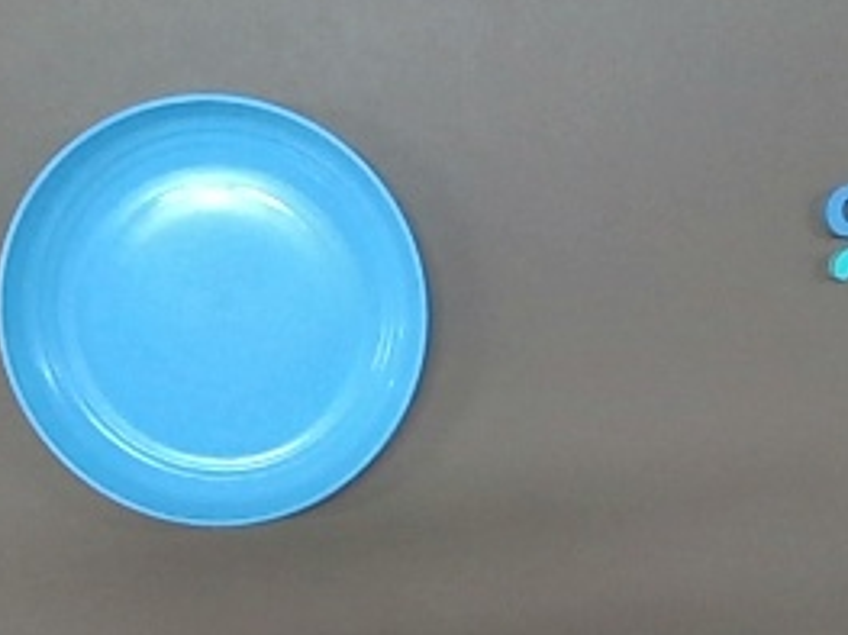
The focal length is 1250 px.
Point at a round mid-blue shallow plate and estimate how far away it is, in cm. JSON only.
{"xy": [207, 278], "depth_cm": 58.6}
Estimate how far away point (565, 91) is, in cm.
57.7
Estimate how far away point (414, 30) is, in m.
0.57
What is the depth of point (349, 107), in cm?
57.8
